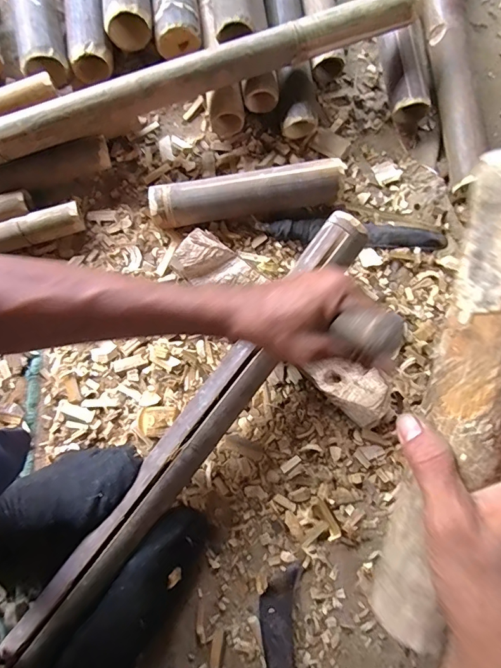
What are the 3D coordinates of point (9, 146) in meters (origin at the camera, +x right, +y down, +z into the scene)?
(-0.316, -0.246, 0.513)

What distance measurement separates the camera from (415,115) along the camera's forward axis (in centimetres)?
62.7

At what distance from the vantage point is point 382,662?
21.04 inches

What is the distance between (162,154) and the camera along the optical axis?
0.609 m

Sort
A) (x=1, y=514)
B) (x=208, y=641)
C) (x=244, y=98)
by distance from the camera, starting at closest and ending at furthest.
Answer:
(x=1, y=514)
(x=208, y=641)
(x=244, y=98)

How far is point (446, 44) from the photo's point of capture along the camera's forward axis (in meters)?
0.601

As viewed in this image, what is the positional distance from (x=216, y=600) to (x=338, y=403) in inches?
11.10

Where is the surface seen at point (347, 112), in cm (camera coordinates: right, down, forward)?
(15.0, -34.7, 63.4)

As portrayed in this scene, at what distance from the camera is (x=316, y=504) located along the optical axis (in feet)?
1.820

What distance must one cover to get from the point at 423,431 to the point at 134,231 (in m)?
0.472

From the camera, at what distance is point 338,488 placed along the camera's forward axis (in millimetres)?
559

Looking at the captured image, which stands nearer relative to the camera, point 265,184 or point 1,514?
point 1,514

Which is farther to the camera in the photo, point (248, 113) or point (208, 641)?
point (248, 113)

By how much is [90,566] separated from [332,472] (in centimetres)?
30.5

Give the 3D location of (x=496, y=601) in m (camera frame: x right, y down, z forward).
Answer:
(0.123, 0.133, 0.229)

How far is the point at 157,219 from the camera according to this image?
0.558 meters

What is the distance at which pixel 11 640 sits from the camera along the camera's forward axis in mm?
467

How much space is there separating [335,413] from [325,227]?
244 mm

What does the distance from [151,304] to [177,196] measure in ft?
0.930

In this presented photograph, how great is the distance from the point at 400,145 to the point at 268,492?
542mm

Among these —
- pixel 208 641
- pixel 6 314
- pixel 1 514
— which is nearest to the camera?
pixel 6 314

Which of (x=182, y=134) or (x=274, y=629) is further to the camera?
(x=182, y=134)

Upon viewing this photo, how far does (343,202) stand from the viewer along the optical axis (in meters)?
0.609
